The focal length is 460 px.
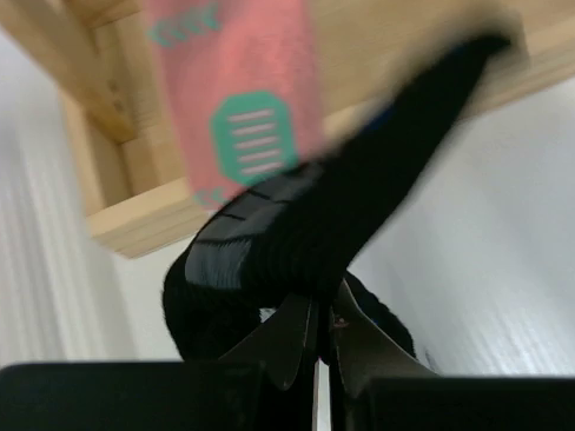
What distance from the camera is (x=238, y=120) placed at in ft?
0.792

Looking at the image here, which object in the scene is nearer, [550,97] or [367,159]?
[367,159]

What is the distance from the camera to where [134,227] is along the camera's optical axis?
30.0 cm

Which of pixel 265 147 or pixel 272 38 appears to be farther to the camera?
pixel 265 147

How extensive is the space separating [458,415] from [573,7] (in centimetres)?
41.5

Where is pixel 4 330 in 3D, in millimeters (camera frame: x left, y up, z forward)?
(201, -82, 336)

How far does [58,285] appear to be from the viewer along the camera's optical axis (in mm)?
341

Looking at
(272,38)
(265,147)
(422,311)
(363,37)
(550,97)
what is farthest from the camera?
(363,37)

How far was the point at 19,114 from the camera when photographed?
0.408 meters

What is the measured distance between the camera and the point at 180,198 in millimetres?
291

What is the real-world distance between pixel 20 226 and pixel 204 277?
28.4cm

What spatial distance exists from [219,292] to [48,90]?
0.355 meters

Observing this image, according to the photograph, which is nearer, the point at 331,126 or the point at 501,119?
the point at 331,126

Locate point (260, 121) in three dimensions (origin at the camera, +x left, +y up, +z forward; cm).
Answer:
(1.3, 4.9, 24.2)

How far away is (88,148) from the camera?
316 mm

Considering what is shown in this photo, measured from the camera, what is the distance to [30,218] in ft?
1.205

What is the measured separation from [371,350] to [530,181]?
0.271 metres

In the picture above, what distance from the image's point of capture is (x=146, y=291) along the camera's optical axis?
32.7 centimetres

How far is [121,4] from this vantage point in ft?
1.337

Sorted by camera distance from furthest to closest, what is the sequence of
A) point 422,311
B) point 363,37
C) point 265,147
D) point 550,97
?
point 363,37 → point 550,97 → point 422,311 → point 265,147

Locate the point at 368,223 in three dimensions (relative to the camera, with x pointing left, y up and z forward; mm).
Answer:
(-22, -2, 123)

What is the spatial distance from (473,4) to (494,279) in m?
0.225

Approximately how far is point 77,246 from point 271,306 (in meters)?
0.268
